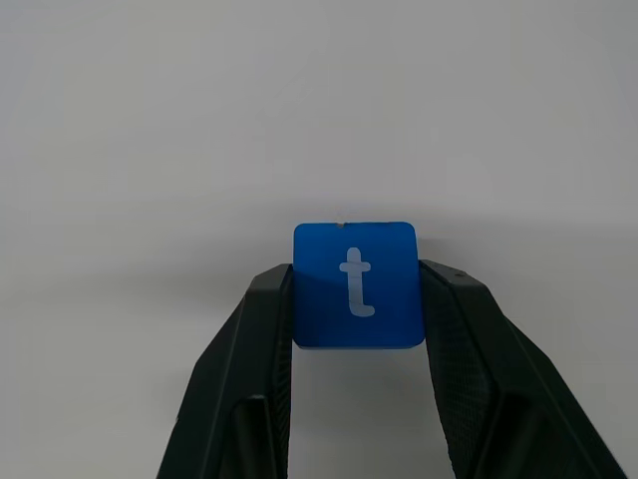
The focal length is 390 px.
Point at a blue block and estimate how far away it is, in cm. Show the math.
Position in the image: (355, 283)
Edges: (357, 224), (359, 347)
Size in pixels = sqrt((359 - 357)**2 + (347 - 224)**2) = 123 px
True size ~ 3.0 cm
Depth = focal length * true size / size in pixels = 390 * 3.0 / 123 = 9.5 cm
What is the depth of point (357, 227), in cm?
9.9
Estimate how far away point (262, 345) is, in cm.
6.6
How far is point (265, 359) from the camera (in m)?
0.063
